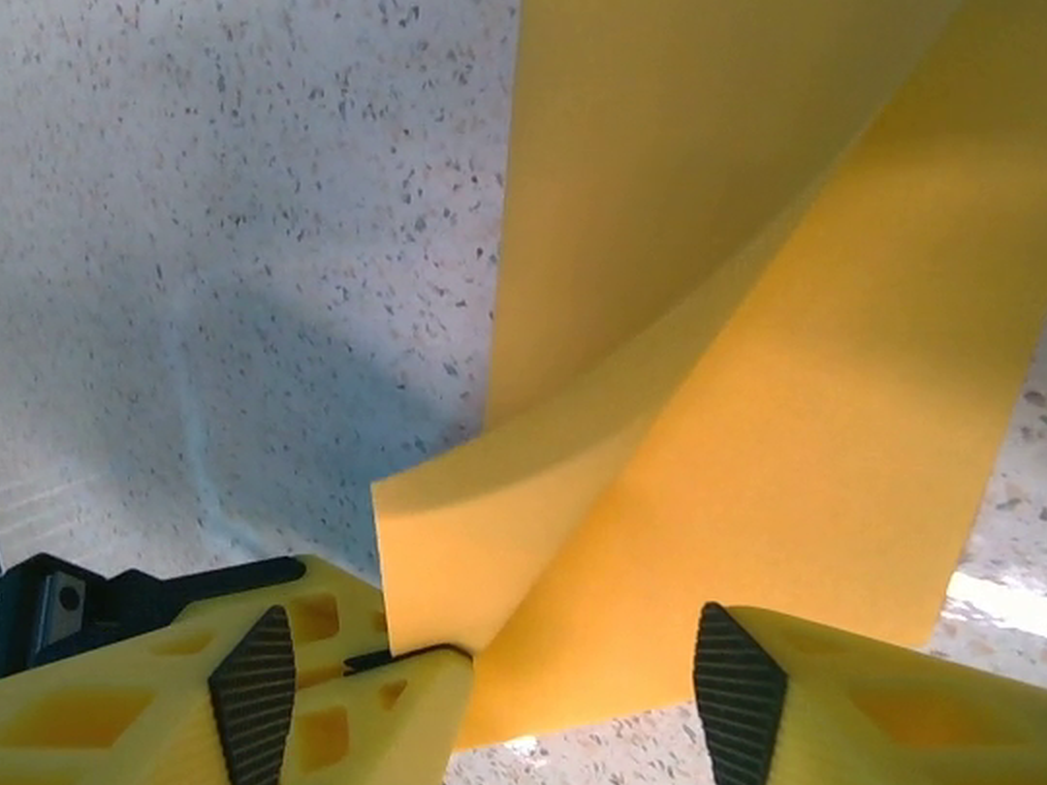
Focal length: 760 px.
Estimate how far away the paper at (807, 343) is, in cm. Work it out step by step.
Actual size ≈ 9.4 cm
Edge pixels: (504, 251), (1008, 405)
Size in the image = √((1008 - 504)² + (405 - 251)²) = 527 px
Distance from the camera = focal length · actual size / size in the image = 760 · 9.4 / 527 = 13.6 cm
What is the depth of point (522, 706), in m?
0.19
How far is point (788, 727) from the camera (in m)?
0.07
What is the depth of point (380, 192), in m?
0.18
